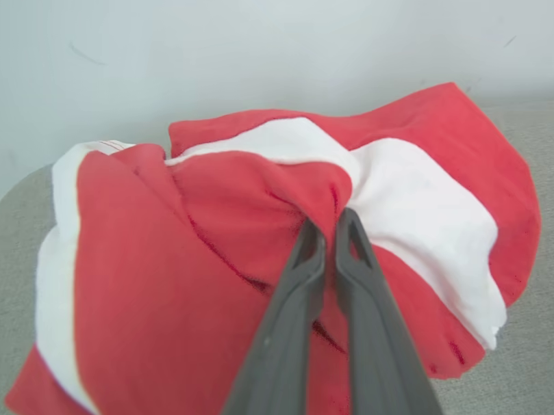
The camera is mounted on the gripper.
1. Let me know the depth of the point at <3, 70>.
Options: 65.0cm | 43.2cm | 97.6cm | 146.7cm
43.2cm
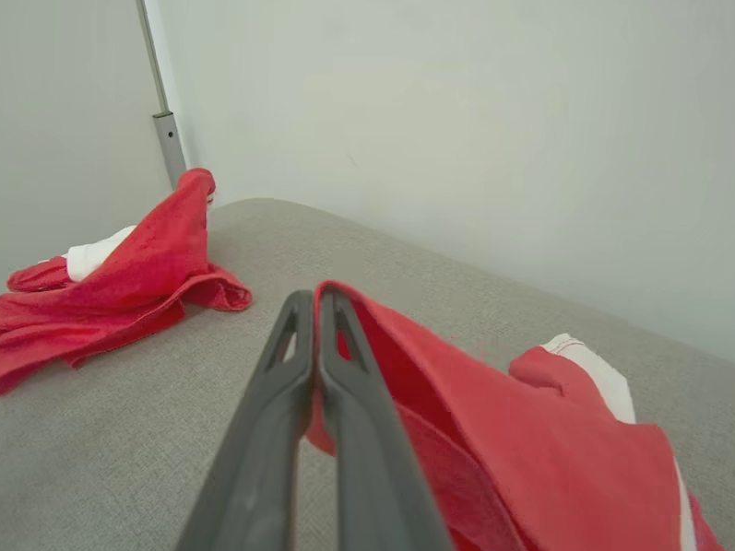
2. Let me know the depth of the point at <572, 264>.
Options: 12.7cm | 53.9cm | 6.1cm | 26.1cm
53.9cm
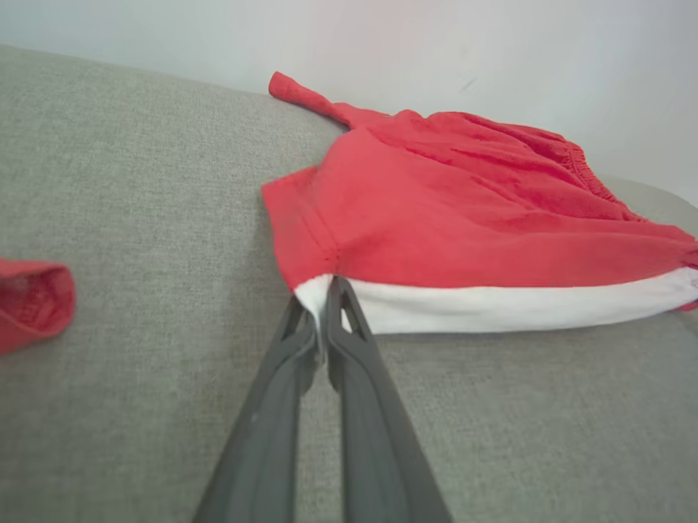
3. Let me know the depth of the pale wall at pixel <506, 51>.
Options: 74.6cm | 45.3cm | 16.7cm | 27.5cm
45.3cm
